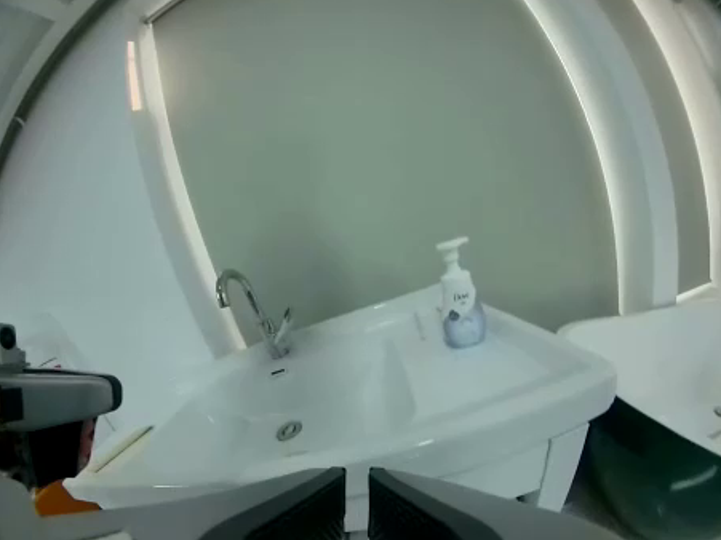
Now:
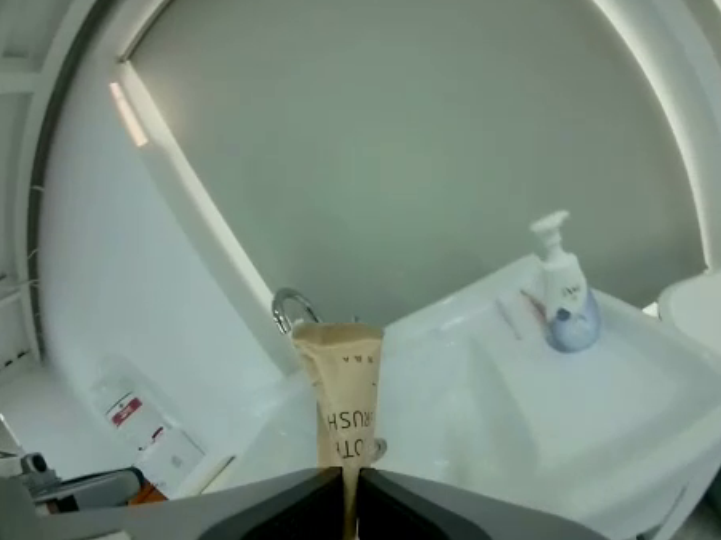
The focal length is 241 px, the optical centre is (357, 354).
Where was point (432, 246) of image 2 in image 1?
[370, 261]
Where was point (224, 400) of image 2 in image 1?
[149, 376]
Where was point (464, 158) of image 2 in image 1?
[412, 192]
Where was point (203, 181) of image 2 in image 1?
[179, 157]
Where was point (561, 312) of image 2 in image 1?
[452, 313]
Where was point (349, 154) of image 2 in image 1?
[316, 166]
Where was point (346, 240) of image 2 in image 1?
[296, 241]
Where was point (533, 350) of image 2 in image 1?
[431, 348]
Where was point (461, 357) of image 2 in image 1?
[376, 354]
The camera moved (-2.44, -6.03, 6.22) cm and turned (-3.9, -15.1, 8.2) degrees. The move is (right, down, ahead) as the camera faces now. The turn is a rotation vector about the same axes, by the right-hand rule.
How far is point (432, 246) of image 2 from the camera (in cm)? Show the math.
Match in image 1: (370, 261)
Lens distortion: too large to triangulate
Depth ~ 61.4 cm
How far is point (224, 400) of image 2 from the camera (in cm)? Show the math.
Match in image 1: (149, 376)
Lens distortion: too large to triangulate
Depth ~ 91.8 cm
